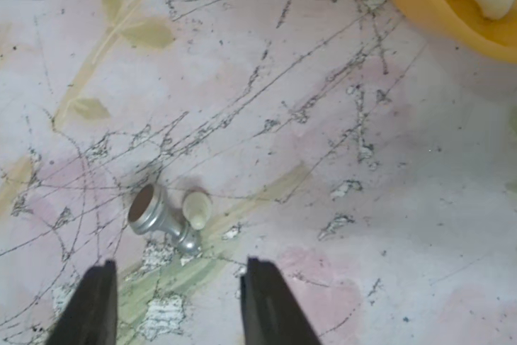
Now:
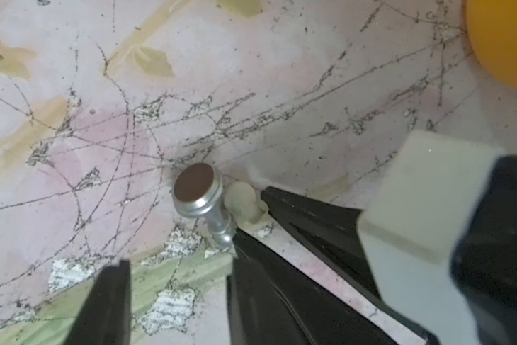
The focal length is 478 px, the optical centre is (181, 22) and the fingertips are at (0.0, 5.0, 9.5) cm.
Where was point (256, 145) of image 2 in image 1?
[202, 157]
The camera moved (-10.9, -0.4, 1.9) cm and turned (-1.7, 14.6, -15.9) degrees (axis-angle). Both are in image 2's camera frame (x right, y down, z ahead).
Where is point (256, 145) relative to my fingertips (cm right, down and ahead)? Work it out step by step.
Match in image 1: (202, 157)
Lens distortion: small
With the camera's turn undone = (202, 157) rotated by (1.7, -14.6, 15.9) degrees = (43, 129)
Shift in x = 43 − 256 = -213 px
Pixels from centre = 43 − 181 = -138 px
Depth = (focal length × move right − pixels from centre × move ahead) / shift = (478 × (-10.9) − (-138) × 1.9) / (-213) = (-5210.2 − (-262.2)) / (-213) = -4948 / (-213) = 23.2 cm
Right of the camera ≈ 3.6 cm
Down from the camera ≈ 5.6 cm
Offset = (right, down, depth) − fingertips = (3.6, 5.6, 23.2) − (0.0, 5.0, 9.5) = (3.6, 0.6, 13.7) cm
Between the fingers? no
